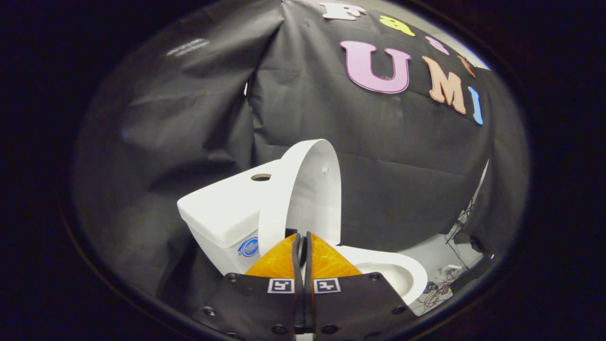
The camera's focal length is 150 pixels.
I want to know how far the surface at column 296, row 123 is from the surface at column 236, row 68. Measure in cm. 33.6 cm
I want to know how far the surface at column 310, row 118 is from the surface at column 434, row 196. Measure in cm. 76.2 cm
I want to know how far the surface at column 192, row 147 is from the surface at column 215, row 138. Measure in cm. 7.9 cm
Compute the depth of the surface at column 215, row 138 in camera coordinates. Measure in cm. 35.1 cm
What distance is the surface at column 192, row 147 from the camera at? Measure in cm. 28.6 cm
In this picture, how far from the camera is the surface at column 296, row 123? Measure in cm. 56.3 cm
